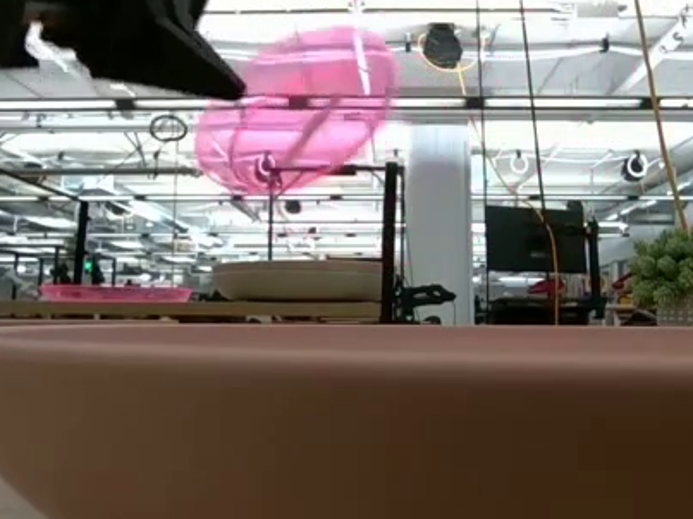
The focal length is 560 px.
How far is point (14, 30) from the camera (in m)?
0.248
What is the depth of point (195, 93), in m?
0.325
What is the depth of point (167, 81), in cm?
32.0
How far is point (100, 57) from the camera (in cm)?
30.0
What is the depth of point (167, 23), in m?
0.313
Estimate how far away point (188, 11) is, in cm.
34.1
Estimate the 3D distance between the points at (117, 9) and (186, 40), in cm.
3.7
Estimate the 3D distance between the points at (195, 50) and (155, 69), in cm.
2.6
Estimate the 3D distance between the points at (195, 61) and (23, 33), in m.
0.082
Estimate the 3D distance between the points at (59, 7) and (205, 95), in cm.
8.1
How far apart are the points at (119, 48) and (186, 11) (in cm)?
5.2
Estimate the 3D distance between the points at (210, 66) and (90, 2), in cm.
6.5
